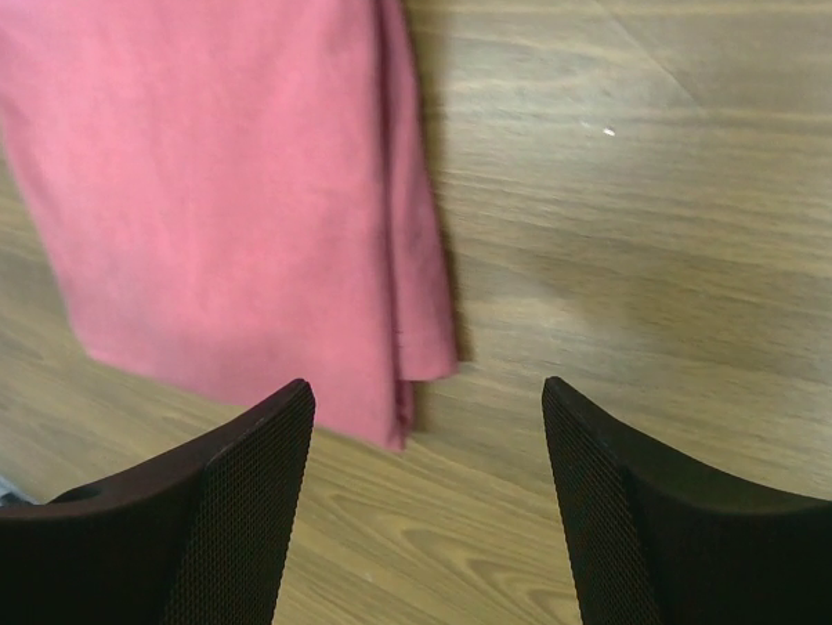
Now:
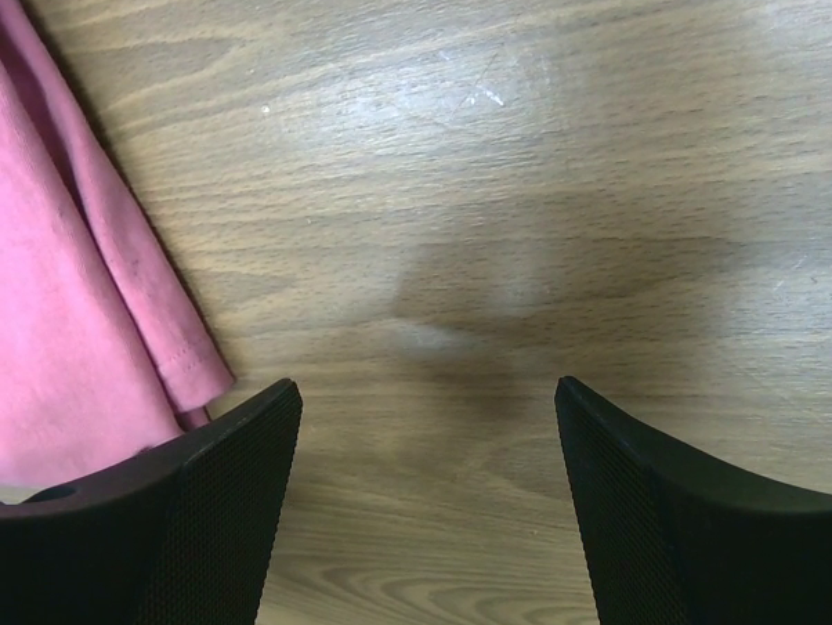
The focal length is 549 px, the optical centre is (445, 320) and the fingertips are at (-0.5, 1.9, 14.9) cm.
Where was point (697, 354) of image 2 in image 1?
out of view
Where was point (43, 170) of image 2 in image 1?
[373, 132]
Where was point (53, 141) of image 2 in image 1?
[384, 107]
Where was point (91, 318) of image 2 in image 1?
[357, 275]
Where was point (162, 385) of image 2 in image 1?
[394, 351]
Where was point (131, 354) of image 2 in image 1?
[381, 316]
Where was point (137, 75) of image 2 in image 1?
[481, 67]
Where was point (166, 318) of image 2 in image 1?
[426, 293]
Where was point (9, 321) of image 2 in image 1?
[269, 255]
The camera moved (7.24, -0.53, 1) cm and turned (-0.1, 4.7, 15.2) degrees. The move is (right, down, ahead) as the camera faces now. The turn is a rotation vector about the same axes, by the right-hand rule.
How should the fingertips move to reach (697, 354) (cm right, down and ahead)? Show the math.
Same point in image 1: out of view, so can't triangulate
Depth ≈ 14.3 cm
Right of the camera = (x - centre x) · depth / focal length = (697 - 445) · 14.3 / 549 = 6.6 cm
Down from the camera = (y - centre y) · depth / focal length = (354 - 320) · 14.3 / 549 = 0.9 cm
Offset = (right, down, depth) - fingertips = (6.6, 0.9, 14.3) - (-0.5, 1.9, 14.9) = (7.1, -1.0, -0.6) cm
Between the fingers? no
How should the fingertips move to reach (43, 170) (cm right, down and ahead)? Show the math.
Same point in image 1: (373, 132)
Lens distortion: small
Corrected for the turn = (373, 132) rotated by (0.1, -4.7, -15.2) degrees = (279, 159)
Disparity in x = 279 - 43 = 236 px
Pixels from centre = 279 - 445 = -166 px
Depth = (focal length · move right - pixels from centre · move ahead) / disparity = (549 · 7.24 - (-166) · 1) / 236 = (3974.76 - (-166)) / 236 = 4140.76 / 236 = 17.5 cm
Right of the camera ≈ -13.0 cm
Down from the camera ≈ -4.9 cm
Offset = (right, down, depth) - fingertips = (-13.0, -4.9, 17.5) - (-0.5, 1.9, 14.9) = (-12.5, -6.8, 2.6) cm
Between the fingers? no
